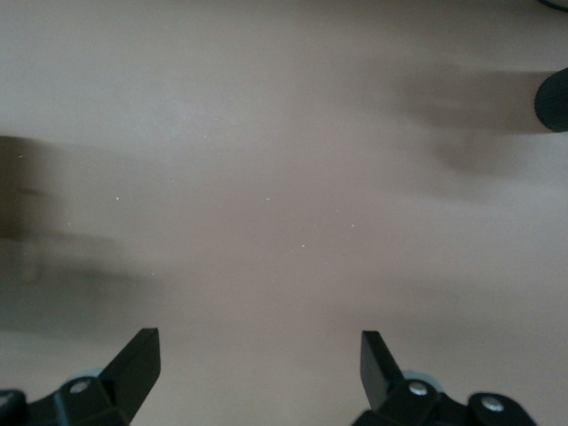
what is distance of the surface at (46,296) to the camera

Approx. 24.8 inches.

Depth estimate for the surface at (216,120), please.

Approx. 22.8 inches.

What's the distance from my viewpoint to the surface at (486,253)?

Approx. 22.7 inches.

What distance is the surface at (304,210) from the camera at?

Approx. 23.1 inches.

